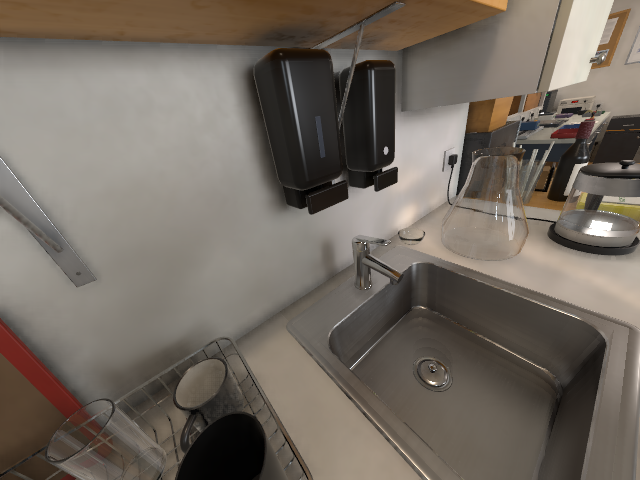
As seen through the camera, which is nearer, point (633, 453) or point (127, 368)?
point (633, 453)

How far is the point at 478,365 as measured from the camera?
0.573m

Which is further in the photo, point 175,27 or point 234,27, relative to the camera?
point 234,27

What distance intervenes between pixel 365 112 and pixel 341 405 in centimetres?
57.2

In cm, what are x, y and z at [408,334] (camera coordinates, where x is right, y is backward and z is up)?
(26.7, -67.9, -28.5)

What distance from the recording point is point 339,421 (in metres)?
0.369

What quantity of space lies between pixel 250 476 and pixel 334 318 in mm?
307

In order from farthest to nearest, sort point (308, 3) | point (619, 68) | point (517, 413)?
point (619, 68) → point (517, 413) → point (308, 3)

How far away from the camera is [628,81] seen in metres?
3.306

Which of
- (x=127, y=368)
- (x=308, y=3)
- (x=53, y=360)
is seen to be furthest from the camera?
(x=127, y=368)

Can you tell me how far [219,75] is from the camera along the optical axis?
37.3cm

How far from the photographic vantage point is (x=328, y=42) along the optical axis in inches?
16.84

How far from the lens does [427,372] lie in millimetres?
569

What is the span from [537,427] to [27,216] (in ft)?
3.027

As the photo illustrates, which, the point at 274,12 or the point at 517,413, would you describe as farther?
the point at 517,413

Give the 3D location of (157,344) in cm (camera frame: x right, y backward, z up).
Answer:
(-31.3, -43.4, -20.1)

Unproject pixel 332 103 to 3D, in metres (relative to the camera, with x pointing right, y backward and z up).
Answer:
(0.023, -0.410, 0.249)

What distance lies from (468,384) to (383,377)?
19.6 centimetres

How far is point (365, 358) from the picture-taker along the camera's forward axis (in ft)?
2.076

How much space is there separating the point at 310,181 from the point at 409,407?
0.550m

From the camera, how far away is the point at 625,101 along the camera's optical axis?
339.1cm

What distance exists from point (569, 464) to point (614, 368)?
18.0cm

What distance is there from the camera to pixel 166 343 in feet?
1.457
